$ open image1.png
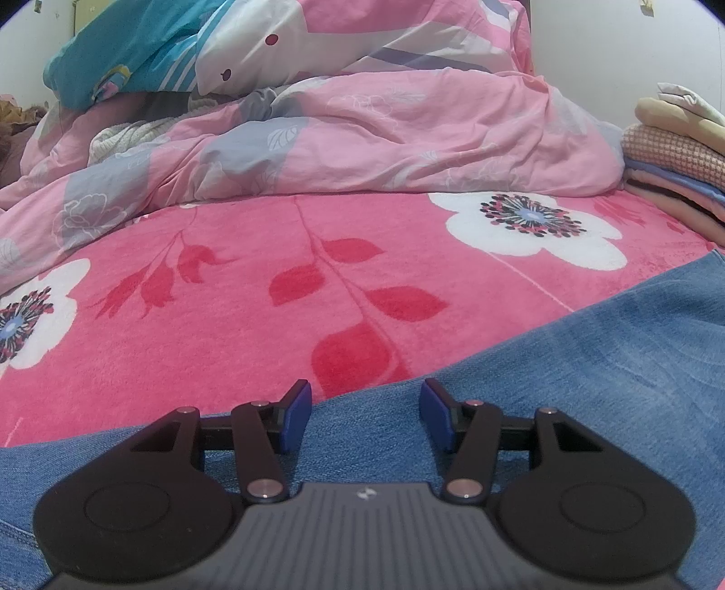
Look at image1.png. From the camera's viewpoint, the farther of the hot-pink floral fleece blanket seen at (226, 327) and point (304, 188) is point (304, 188).
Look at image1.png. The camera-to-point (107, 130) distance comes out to 41.4 cm.
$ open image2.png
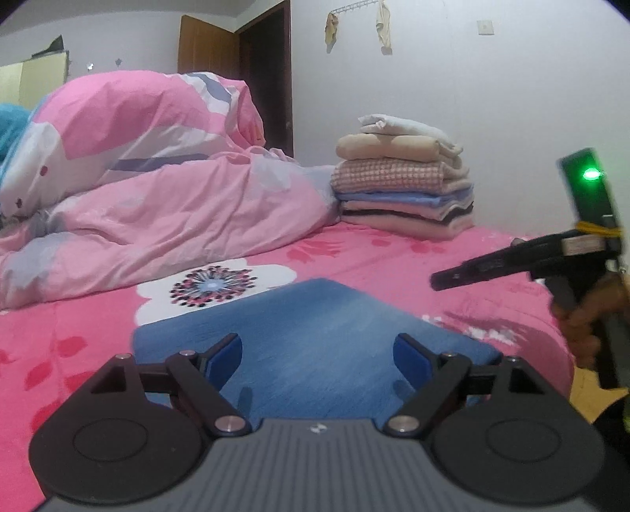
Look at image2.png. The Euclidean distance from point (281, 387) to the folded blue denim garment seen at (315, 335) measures 6.3 cm.
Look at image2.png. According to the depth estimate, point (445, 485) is 4.0 cm from the camera.
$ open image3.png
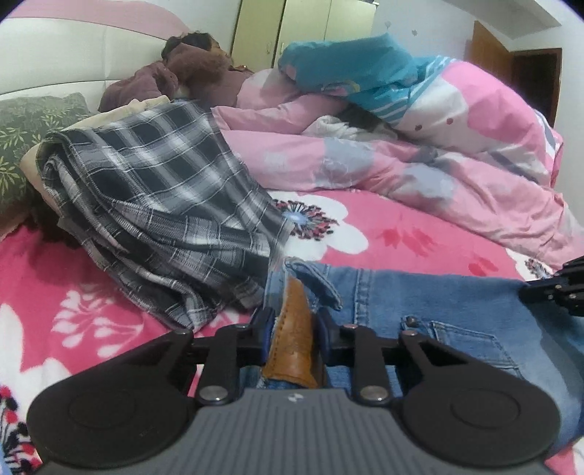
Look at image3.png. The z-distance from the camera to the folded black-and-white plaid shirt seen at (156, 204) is 20.6 cm.
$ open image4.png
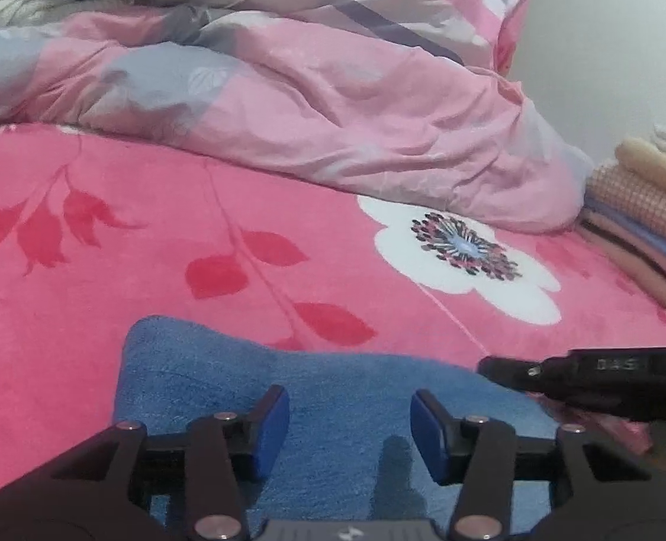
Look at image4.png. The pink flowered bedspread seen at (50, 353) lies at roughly 18.5 cm from the camera.
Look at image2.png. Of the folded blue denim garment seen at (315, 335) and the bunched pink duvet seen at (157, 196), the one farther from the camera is the bunched pink duvet.
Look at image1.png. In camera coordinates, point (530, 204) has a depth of 39.0 cm.
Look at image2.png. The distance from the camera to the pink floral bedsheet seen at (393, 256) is 50.6 cm.
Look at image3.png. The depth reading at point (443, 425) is 4.4 cm.
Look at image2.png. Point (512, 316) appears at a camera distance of 29.7 cm.
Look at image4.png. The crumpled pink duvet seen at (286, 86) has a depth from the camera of 50.7 cm.
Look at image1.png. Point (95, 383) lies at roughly 16.6 cm from the camera.
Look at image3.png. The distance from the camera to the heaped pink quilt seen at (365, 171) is 60.9 cm.
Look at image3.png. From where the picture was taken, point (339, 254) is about 35.9 cm away.
